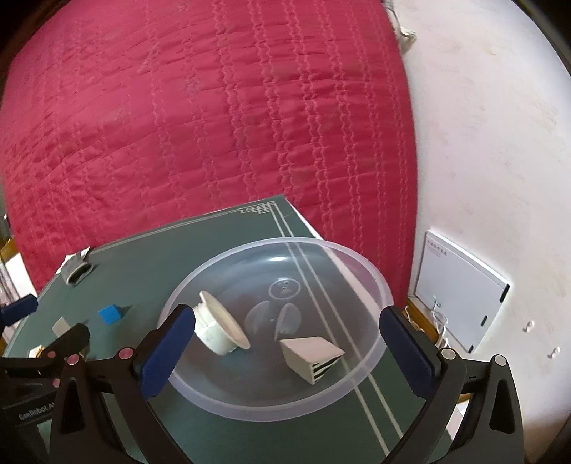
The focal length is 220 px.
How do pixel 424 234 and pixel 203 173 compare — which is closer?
pixel 203 173

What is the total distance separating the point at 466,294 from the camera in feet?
1.770

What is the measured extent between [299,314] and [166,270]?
0.831 ft

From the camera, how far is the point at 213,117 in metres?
0.473

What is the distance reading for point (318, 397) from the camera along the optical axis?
0.355 ft

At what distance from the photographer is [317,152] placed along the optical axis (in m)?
0.569

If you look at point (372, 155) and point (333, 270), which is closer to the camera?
point (333, 270)

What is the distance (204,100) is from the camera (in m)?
0.447

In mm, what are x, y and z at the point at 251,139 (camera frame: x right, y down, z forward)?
(-89, -265, 520)

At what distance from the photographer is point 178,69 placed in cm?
39.2

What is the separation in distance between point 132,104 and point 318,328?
66.3 centimetres

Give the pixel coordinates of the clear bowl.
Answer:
[372,271]

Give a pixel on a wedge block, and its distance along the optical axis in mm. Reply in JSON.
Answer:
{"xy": [313, 357], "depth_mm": 135}

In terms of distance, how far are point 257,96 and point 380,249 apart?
0.637 m

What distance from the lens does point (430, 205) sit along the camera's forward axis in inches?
26.29

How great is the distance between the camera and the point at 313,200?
0.617m

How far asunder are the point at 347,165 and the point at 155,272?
55.9 centimetres

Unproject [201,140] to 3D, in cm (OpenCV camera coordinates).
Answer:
(-21.8, -26.0, 49.1)

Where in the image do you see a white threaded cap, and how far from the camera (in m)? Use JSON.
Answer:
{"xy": [219, 330], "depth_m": 0.157}

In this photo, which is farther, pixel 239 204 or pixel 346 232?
pixel 346 232
